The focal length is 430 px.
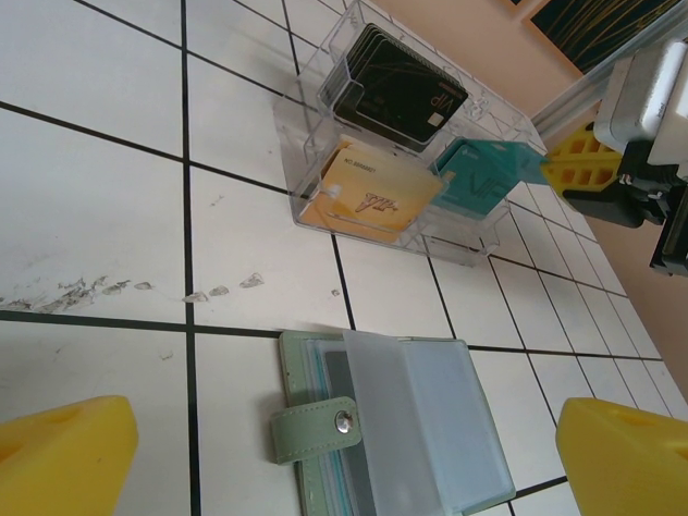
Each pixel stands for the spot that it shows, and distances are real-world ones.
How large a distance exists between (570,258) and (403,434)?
460mm

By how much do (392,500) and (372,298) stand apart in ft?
0.392

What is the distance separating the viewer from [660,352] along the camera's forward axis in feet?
2.183

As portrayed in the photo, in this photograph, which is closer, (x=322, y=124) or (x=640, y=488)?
(x=640, y=488)

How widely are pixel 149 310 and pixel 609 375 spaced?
1.584 ft

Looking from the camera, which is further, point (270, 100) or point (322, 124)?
point (270, 100)

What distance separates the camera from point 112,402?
8.6 centimetres

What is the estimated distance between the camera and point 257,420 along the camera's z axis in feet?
0.630

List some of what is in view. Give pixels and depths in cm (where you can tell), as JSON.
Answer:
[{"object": "soft grey-green folding card holder", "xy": [397, 427], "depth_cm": 23.0}, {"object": "thin teal credit card", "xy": [484, 172], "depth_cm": 34.2}, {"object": "clear plastic compartmented tray", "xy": [311, 160]}]

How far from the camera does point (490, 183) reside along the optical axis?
35.4 cm

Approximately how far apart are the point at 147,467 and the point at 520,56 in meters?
0.830

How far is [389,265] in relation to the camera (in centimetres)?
31.4

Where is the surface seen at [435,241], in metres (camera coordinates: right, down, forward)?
(0.079, -0.014, 0.371)

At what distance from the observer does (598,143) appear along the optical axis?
0.263m

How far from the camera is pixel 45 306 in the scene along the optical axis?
16.1cm

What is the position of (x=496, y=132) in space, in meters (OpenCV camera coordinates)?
(0.229, -0.188, 0.644)

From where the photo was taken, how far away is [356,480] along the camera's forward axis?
19.9 cm

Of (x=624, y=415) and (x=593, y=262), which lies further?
(x=593, y=262)
